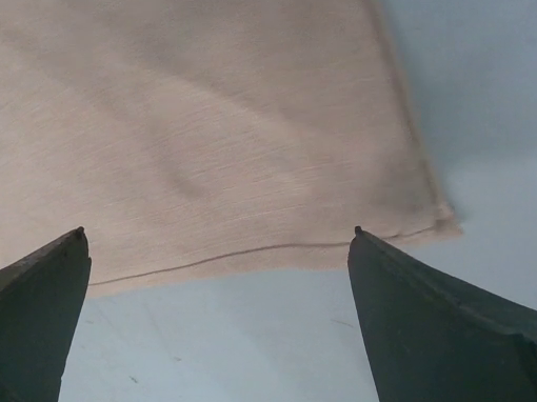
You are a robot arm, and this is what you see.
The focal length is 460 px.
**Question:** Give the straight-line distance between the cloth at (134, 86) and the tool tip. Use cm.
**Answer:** Around 6.8 cm.

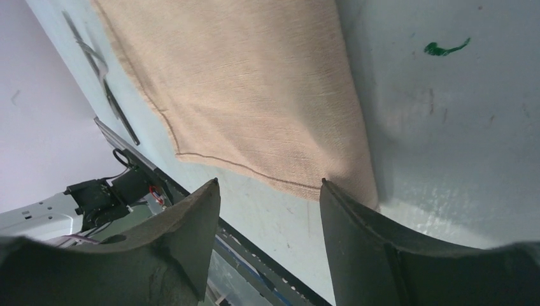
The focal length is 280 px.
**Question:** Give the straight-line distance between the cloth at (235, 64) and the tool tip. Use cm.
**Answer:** Around 7.1 cm.

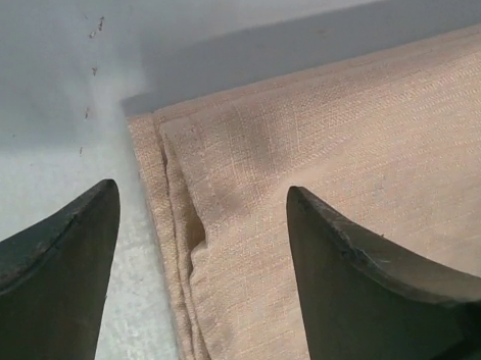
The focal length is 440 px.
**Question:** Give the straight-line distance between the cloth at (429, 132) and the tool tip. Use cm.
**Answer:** Around 12.7 cm.

